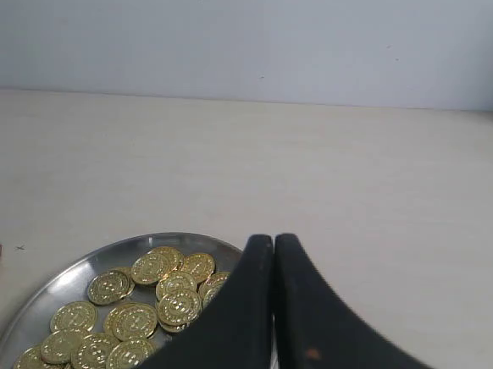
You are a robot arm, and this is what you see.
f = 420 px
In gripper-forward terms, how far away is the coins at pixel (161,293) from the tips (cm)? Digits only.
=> 18.7
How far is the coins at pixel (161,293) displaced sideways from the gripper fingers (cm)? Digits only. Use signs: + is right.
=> -8.8
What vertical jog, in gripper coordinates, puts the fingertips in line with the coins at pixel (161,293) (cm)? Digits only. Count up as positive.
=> -16.4
